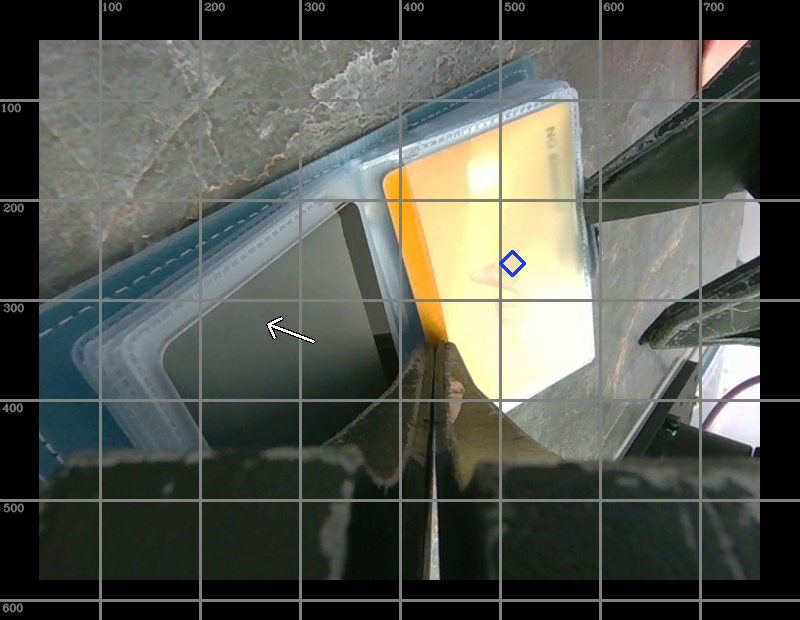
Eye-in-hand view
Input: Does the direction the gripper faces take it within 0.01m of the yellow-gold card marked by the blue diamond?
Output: no
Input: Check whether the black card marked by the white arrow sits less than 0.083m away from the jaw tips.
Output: yes
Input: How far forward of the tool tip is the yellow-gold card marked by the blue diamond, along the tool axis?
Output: 0.019m
